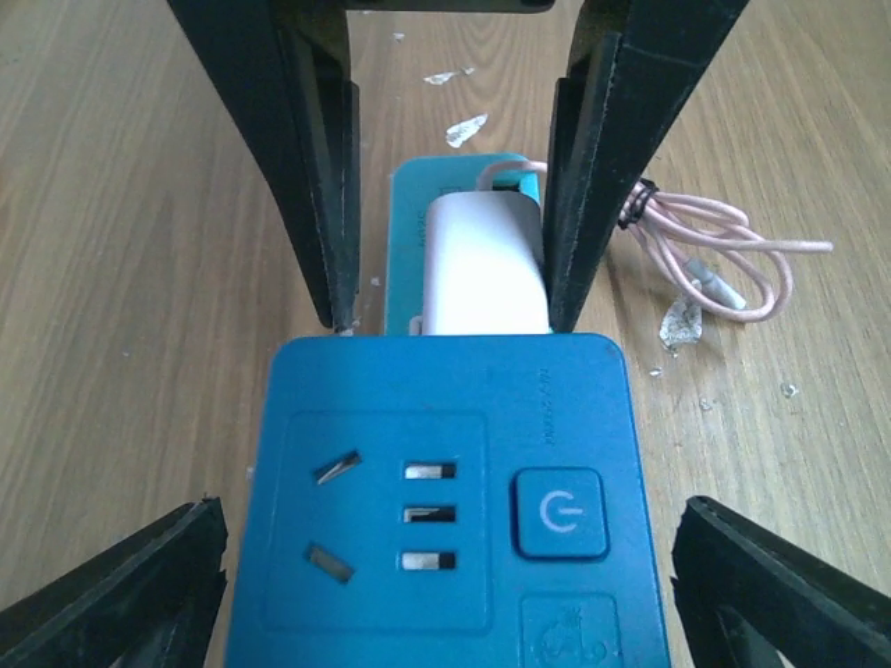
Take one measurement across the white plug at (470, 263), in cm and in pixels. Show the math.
Actual size ≈ 2.4 cm
Edge pixels: (425, 263), (542, 263)
Size in the image = 542 - 425 = 117 px
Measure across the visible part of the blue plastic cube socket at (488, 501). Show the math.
Actual size ≈ 5.7 cm
Edge pixels: (252, 501), (645, 501)
Size in the image = 645 - 252 = 393 px
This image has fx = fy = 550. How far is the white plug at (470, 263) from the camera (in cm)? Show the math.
Distance = focal length * actual size / size in the image = 550 * 2.4 / 117 = 11.3 cm
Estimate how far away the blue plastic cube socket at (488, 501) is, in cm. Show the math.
Distance = focal length * actual size / size in the image = 550 * 5.7 / 393 = 8.0 cm
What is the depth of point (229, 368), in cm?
19.0
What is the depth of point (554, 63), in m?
0.245
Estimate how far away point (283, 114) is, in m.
0.090
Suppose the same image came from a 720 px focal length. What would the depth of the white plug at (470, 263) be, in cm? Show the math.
Distance = focal length * actual size / size in the image = 720 * 2.4 / 117 = 14.8 cm
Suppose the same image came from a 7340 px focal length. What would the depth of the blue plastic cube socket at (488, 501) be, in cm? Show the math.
Distance = focal length * actual size / size in the image = 7340 * 5.7 / 393 = 106.5 cm
